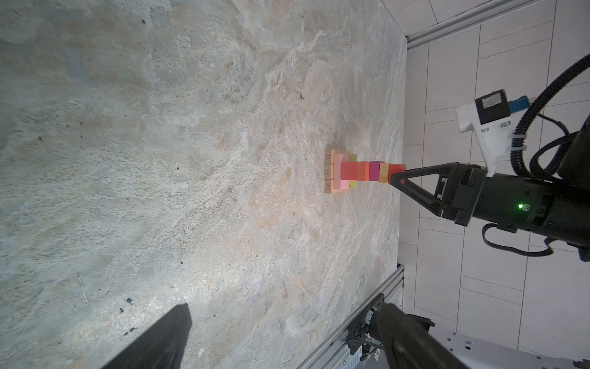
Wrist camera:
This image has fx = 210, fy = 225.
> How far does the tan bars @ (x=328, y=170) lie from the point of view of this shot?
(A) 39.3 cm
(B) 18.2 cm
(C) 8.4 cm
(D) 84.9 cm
A
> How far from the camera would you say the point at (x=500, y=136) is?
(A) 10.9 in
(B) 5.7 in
A
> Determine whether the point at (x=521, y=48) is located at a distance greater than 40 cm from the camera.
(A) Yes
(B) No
A
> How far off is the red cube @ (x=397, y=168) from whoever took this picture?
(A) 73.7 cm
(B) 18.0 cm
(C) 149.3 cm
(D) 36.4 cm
D
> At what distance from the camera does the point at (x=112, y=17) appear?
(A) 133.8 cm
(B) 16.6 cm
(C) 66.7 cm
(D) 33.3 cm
B
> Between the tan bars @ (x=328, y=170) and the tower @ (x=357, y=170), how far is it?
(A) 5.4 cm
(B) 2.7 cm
A
